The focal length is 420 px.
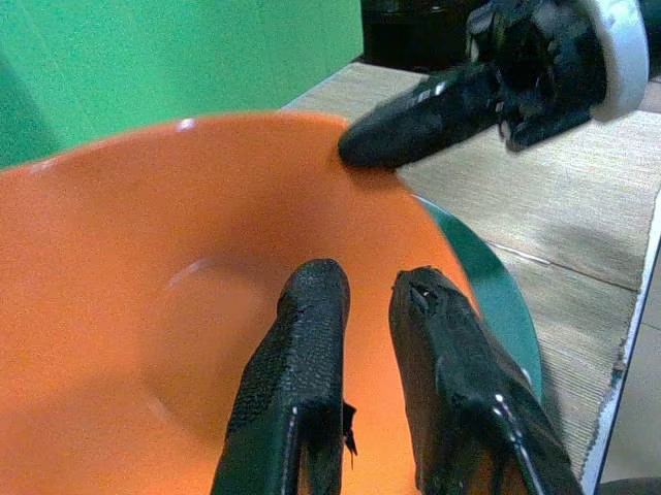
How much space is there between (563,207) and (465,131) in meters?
0.168

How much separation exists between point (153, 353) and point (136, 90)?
0.697 ft

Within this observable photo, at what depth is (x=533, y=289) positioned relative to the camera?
26.2 cm

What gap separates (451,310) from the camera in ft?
0.233

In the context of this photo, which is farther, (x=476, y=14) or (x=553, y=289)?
(x=553, y=289)

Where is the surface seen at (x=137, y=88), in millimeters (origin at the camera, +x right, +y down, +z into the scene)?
(-151, -124, 325)

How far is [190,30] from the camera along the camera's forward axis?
345 mm

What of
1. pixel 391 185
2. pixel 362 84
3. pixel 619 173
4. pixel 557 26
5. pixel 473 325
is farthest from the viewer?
pixel 362 84

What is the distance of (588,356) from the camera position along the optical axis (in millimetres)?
227

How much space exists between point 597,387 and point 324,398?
0.211 m

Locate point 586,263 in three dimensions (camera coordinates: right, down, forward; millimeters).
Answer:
(161, 9, 272)

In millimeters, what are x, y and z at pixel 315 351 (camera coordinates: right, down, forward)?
(-3, 16, 66)

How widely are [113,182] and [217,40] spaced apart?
0.205m

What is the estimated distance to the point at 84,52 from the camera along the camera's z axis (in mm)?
287

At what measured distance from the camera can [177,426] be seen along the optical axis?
0.664 feet

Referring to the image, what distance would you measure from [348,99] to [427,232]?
0.325m

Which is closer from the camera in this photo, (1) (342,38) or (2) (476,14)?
(2) (476,14)

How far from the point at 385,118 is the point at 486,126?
4.4cm

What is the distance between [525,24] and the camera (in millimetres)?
155

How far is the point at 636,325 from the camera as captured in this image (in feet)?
0.781

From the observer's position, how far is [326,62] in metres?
0.497

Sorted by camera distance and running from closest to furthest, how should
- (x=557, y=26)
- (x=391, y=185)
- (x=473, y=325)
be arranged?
(x=473, y=325), (x=557, y=26), (x=391, y=185)

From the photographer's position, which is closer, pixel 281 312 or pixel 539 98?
pixel 281 312
